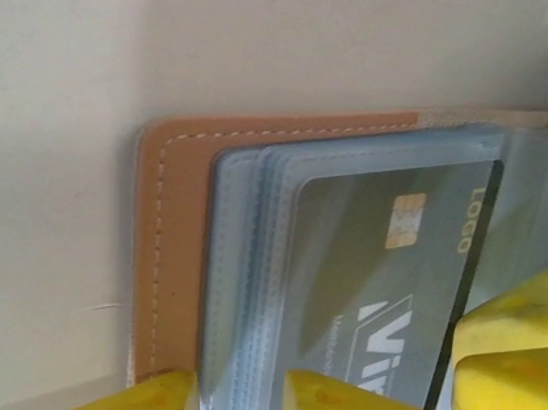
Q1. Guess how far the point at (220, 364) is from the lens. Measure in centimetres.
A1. Approx. 9.4 cm

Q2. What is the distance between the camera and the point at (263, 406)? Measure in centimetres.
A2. Approx. 10.1 cm

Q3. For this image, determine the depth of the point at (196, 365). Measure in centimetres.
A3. Approx. 9.3 cm

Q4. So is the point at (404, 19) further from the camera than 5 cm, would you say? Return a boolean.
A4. True

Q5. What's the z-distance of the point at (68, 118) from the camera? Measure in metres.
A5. Approx. 0.072 m

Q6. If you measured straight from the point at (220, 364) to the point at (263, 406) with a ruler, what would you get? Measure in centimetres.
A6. Approx. 1.4 cm

